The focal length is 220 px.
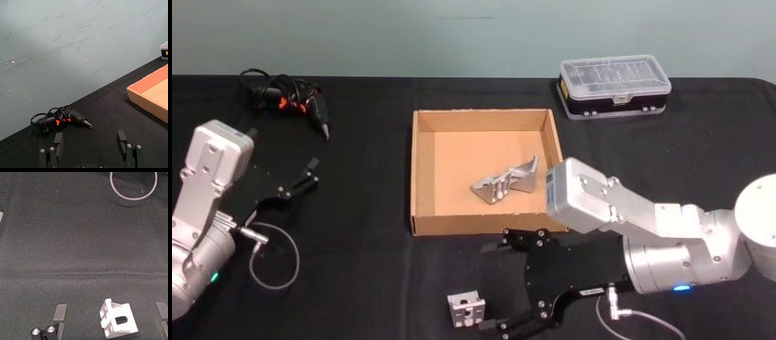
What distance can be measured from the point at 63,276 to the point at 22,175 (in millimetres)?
212

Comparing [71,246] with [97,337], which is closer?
[97,337]

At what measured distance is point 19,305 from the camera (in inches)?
10.48

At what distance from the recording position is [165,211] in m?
0.386

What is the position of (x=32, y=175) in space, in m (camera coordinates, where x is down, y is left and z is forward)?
(-0.147, 0.094, 0.387)

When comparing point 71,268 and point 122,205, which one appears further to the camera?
point 122,205

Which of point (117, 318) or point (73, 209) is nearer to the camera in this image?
point (117, 318)

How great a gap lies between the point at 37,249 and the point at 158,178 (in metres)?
0.299

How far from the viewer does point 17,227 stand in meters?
0.325

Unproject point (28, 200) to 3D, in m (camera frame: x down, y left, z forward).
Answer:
(-0.091, 0.092, 0.355)

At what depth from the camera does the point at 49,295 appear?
277mm

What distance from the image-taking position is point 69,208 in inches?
14.03

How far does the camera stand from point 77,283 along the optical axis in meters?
0.290

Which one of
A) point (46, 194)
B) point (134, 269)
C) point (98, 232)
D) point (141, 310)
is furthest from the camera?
point (46, 194)

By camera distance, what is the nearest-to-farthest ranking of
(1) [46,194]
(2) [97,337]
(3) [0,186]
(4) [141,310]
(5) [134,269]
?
(2) [97,337]
(4) [141,310]
(5) [134,269]
(1) [46,194]
(3) [0,186]

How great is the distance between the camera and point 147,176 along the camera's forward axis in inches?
17.00

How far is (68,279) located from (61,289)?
1.6 cm

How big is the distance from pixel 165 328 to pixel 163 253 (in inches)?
8.40

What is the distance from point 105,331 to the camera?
9.96 inches

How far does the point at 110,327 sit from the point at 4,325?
0.389ft

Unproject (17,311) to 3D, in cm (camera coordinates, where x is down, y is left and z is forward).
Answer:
(6.5, 7.8, 26.3)

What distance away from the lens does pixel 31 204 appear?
35.1 cm

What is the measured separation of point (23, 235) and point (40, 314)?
0.386 ft
